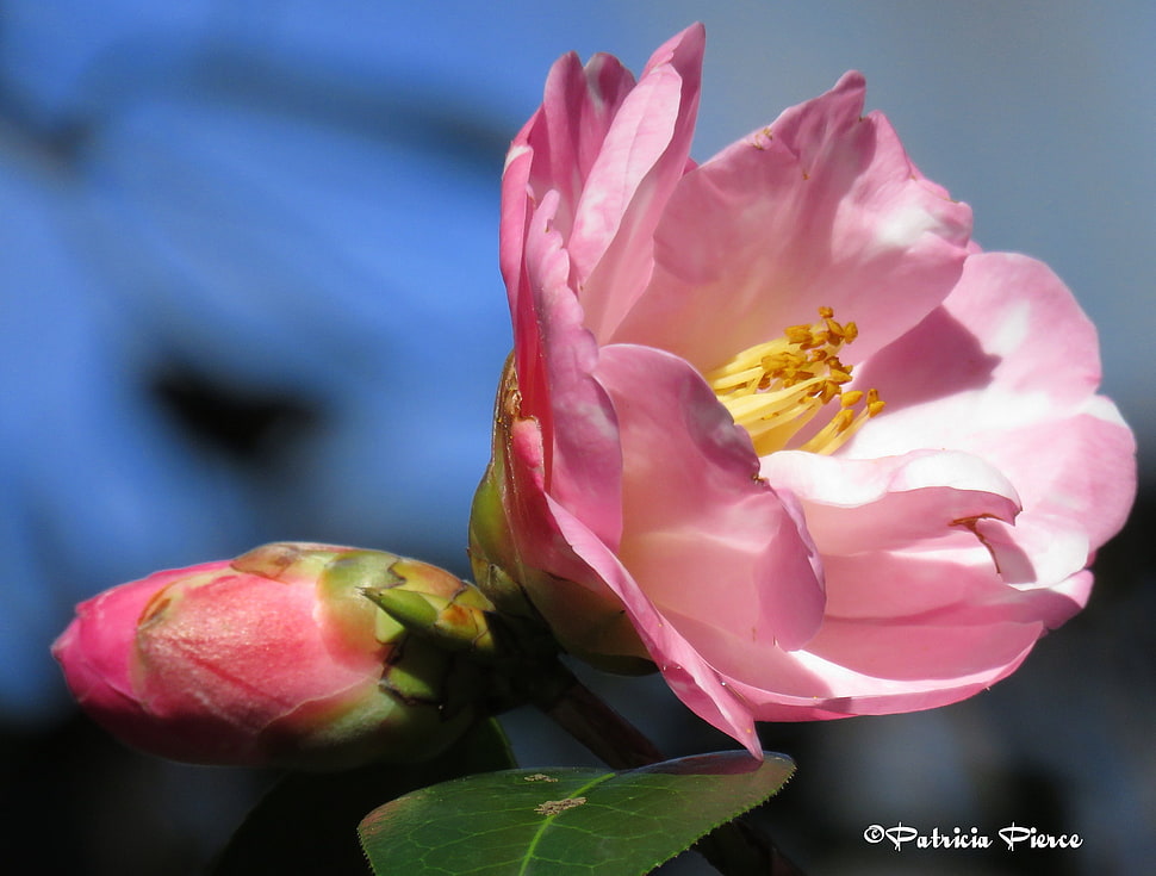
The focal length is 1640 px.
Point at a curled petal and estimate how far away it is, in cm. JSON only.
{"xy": [706, 508], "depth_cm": 15.2}
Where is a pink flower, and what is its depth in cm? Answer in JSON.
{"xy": [782, 407], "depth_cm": 17.6}
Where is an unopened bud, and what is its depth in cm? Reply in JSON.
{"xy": [271, 662], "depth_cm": 16.1}
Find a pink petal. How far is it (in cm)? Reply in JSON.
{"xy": [801, 238], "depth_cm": 18.0}
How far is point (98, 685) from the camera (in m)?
0.162
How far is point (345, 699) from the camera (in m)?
0.163
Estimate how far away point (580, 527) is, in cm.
14.3
